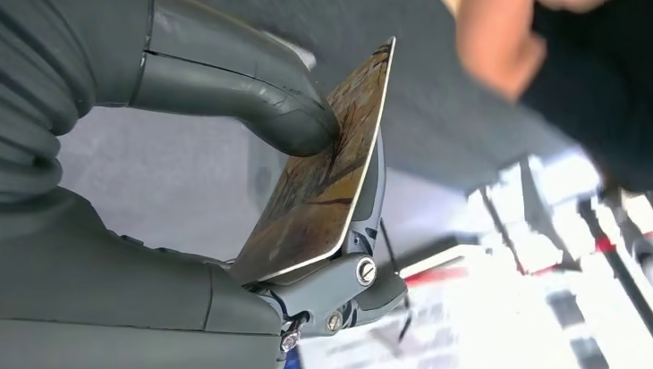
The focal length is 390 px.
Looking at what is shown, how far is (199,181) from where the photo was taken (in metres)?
2.464

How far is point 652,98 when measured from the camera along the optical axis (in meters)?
0.573

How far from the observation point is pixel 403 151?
2797 millimetres

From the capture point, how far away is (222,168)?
2.384m

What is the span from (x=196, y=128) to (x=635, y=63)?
5.912 ft

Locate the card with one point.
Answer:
[328, 168]

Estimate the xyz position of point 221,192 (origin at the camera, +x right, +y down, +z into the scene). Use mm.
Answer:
(-724, 55, 2649)

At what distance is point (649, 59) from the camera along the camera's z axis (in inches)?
22.82

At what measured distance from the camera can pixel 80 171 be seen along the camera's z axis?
206.3cm

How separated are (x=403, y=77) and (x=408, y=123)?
48.4cm

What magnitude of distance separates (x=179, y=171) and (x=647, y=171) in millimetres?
2189

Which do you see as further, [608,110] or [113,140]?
[113,140]

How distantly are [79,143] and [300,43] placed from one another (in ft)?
3.890

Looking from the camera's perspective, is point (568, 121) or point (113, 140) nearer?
point (568, 121)

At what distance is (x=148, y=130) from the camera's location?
1.901m

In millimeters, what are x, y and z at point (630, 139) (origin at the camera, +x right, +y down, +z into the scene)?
(467, -69, 590)

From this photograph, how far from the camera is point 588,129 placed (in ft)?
2.024
